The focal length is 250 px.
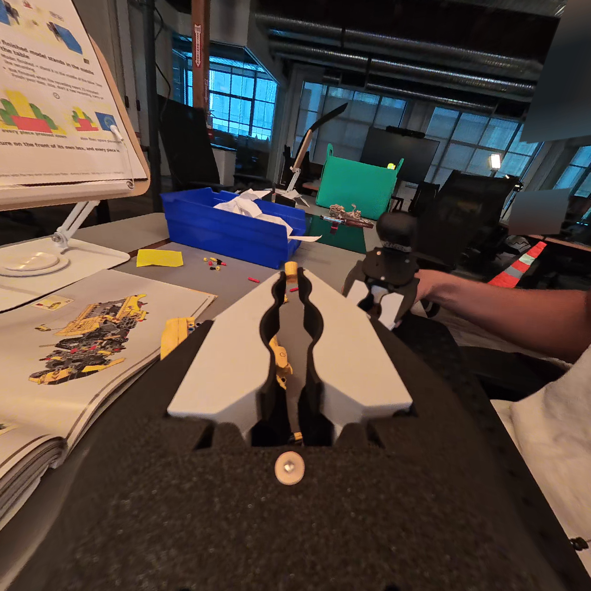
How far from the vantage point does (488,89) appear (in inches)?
171.32

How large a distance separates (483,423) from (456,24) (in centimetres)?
563.9

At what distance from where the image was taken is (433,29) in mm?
3717

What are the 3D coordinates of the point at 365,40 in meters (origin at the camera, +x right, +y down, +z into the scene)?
(1.160, -4.242, 4.124)

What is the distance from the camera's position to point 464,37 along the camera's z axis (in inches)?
144.94

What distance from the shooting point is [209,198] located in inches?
27.40

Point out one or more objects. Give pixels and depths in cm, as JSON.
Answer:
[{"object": "small yellow peg", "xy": [291, 268], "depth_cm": 14.0}, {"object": "worktop", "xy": [233, 287], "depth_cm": 44.8}]

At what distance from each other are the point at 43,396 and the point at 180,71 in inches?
272.28

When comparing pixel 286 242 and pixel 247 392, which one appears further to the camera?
pixel 286 242

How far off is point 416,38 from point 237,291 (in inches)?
220.40

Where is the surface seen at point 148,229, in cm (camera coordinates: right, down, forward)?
(-36.2, -16.3, 61.1)

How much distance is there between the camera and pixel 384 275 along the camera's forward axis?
0.346 m

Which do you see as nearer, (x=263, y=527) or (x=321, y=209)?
(x=263, y=527)

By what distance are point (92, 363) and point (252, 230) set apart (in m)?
0.354

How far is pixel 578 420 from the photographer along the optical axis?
263mm

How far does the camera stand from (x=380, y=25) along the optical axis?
153.15 inches

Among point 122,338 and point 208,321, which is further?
point 122,338

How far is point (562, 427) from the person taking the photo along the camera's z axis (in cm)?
27.2
